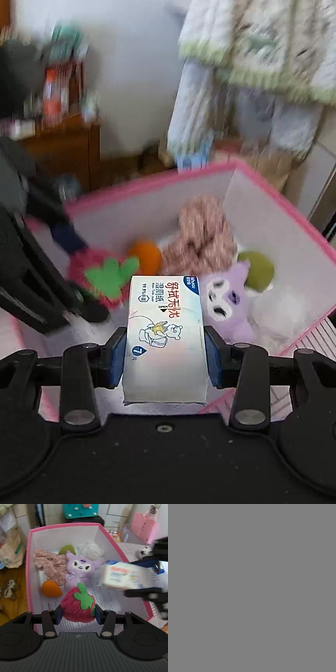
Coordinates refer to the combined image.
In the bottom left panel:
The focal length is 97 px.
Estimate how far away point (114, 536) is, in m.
1.09
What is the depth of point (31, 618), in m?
0.08
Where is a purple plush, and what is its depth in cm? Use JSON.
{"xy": [79, 568], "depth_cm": 24.4}
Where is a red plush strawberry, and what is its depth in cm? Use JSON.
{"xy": [77, 607], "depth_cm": 13.5}
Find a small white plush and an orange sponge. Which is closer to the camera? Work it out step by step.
Small white plush: at (144, 551), depth ~ 30.1 cm
Orange sponge: at (51, 588), depth ~ 22.1 cm
Comparison: 22.1 < 30.1
Closer: orange sponge
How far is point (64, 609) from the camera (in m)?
0.14
